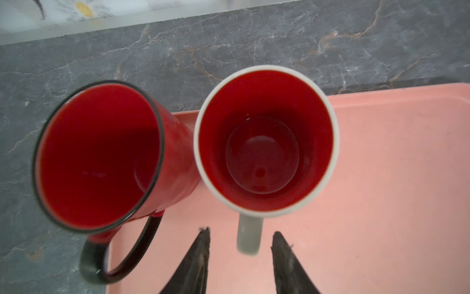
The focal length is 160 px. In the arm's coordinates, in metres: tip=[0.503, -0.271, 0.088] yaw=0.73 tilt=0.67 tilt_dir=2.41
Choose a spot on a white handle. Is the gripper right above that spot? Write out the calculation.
White handle: at (249, 236)
Going straight down, the gripper lands at: (240, 235)
Gap right in the picture ≈ 0.006 m
Gap up in the picture ≈ -0.001 m
Picture right, in the arm's axes = (cos(yaw), sin(yaw)) = (cos(0.73), sin(0.73)) = (0.745, 0.667)
Picture up, in the arm's axes = (-sin(yaw), cos(yaw)) = (-0.667, 0.745)
Move = gap right × picture right + gap up × picture up = 0.006 × (0.745, 0.667) + (-0.001) × (-0.667, 0.745) = (0.005, 0.003) m
New position = tip + move = (0.503, -0.271) + (0.005, 0.003) = (0.508, -0.268) m
Distance to move = √(0.005² + 0.003²) = 0.006 m
Lined up (within 0.02 m)? 0.006 < 0.02, so yes
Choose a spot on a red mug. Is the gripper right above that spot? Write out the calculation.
Red mug: at (101, 157)
Going straight down, the gripper lands at: (240, 235)
Gap right in the picture ≈ -0.119 m
Gap up in the picture ≈ 0.050 m
Picture right, in the arm's axes = (cos(yaw), sin(yaw)) = (cos(0.73), sin(0.73)) = (0.745, 0.667)
Picture up, in the arm's axes = (-sin(yaw), cos(yaw)) = (-0.667, 0.745)
Move = gap right × picture right + gap up × picture up = -0.119 × (0.745, 0.667) + 0.050 × (-0.667, 0.745) = (-0.122, -0.042) m
New position = tip + move = (0.503, -0.271) + (-0.122, -0.042) = (0.381, -0.313) m
Distance to move = √((-0.122)² + (-0.042)²) = 0.129 m
Lined up (within 0.02 m)? 0.129 ≥ 0.02, so no
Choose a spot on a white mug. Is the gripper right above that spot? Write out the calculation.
White mug: at (264, 142)
Going straight down, the gripper lands at: (240, 235)
Gap right in the picture ≈ 0.022 m
Gap up in the picture ≈ 0.069 m
Picture right, in the arm's axes = (cos(yaw), sin(yaw)) = (cos(0.73), sin(0.73)) = (0.745, 0.667)
Picture up, in the arm's axes = (-sin(yaw), cos(yaw)) = (-0.667, 0.745)
Move = gap right × picture right + gap up × picture up = 0.022 × (0.745, 0.667) + 0.069 × (-0.667, 0.745) = (-0.030, 0.066) m
New position = tip + move = (0.503, -0.271) + (-0.030, 0.066) = (0.473, -0.205) m
Distance to move = √((-0.030)² + 0.066²) = 0.072 m
Lined up (within 0.02 m)? 0.072 ≥ 0.02, so no
